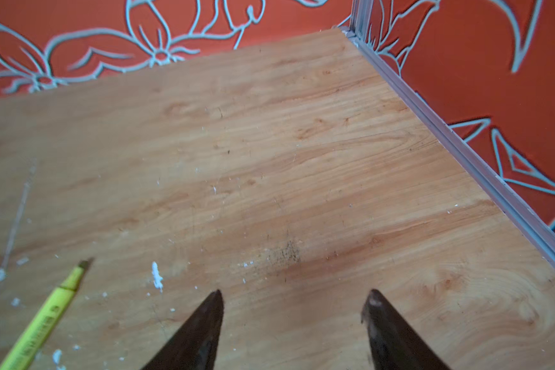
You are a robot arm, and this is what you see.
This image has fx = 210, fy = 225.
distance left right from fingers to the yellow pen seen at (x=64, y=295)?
Best guess: 21.8 centimeters left.

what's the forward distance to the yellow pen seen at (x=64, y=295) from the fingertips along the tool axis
7.6 centimeters more.

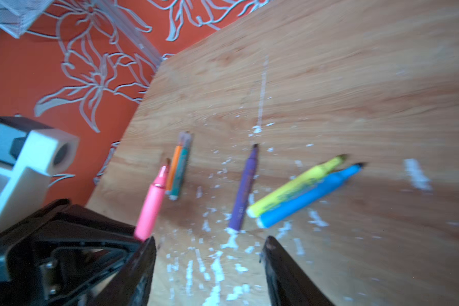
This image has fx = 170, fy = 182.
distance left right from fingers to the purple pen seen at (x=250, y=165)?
Best guess: 6.0 centimeters right.

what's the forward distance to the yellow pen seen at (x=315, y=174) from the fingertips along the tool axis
9.4 centimeters more.

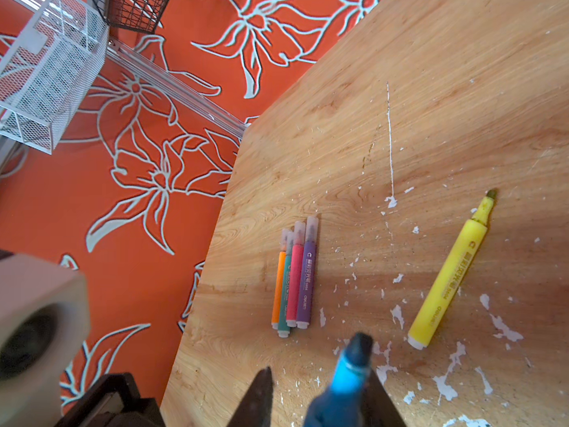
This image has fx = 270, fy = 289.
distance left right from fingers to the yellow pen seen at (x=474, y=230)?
Best guess: 11.9 centimeters right.

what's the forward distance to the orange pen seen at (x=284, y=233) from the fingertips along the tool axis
30.1 centimeters more.

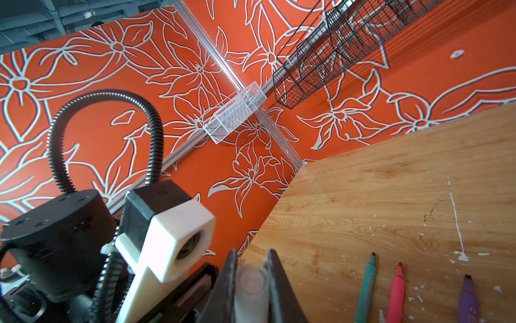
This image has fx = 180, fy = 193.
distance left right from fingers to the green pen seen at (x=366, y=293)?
Best guess: 19.0 centimeters right.

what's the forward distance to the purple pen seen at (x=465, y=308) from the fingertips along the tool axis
5.0 centimeters more.

